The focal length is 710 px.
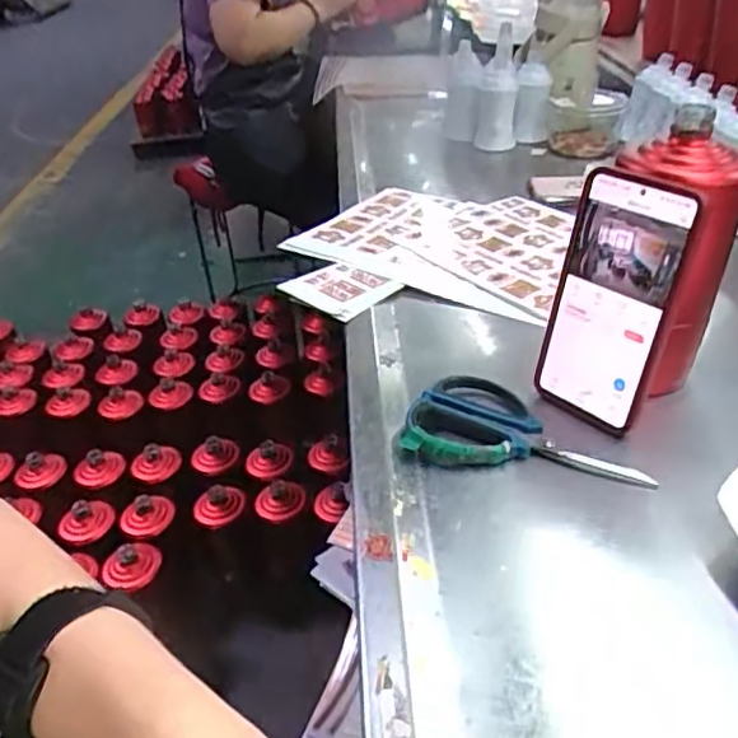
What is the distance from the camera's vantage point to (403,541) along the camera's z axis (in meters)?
0.42

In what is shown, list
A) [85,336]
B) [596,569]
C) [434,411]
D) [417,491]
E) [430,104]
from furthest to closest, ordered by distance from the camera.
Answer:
1. [85,336]
2. [430,104]
3. [434,411]
4. [417,491]
5. [596,569]

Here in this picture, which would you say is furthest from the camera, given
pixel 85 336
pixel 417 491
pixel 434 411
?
pixel 85 336

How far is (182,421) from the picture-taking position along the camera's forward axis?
1.29 meters

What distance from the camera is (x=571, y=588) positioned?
0.39m

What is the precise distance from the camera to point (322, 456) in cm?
114.1

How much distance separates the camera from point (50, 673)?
0.833ft

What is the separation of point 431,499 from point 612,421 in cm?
14.7

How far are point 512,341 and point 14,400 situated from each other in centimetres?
104.2

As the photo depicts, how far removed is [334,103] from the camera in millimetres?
1329

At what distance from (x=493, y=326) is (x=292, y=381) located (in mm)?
695

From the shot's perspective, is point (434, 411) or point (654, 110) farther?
point (654, 110)

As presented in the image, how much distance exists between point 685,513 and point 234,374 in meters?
1.00

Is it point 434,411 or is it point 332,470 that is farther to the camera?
point 332,470

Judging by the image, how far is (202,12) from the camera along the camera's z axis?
4.428 feet

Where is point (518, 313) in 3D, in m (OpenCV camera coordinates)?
(0.135, -0.050, 0.644)

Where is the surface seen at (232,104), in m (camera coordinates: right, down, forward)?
(-0.282, -0.545, 1.473)

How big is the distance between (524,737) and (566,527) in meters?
0.14

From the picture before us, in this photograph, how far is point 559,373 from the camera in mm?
518

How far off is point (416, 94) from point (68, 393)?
0.83 meters

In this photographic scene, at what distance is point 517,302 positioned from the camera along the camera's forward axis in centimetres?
65.7

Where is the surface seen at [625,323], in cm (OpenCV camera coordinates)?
(17.0, -3.0, 47.4)

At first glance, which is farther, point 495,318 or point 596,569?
point 495,318
